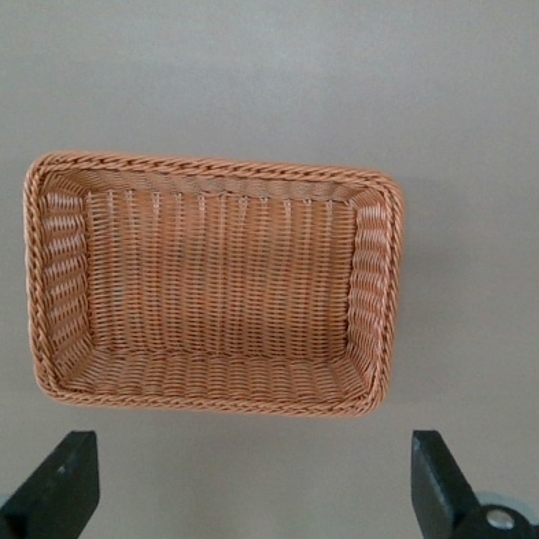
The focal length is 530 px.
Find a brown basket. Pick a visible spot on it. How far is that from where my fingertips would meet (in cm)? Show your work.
Where the fingertips would meet: pixel (256, 442), depth: about 16.4 cm
Brown basket: pixel (195, 283), depth: about 54.3 cm
Forward = object depth - fingertip depth = 54.3 - 16.4 = 37.9 cm
Right of the fingertips: about -8.6 cm
Down from the fingertips: about -2.0 cm
Straight-line distance = sqrt(forward^2 + right^2 + down^2) = sqrt(37.9^2 + (-8.6)^2 + (-2.0)^2) = 38.9 cm
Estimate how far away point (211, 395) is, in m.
0.511
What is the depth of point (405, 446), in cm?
58.1
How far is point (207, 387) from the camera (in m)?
0.519
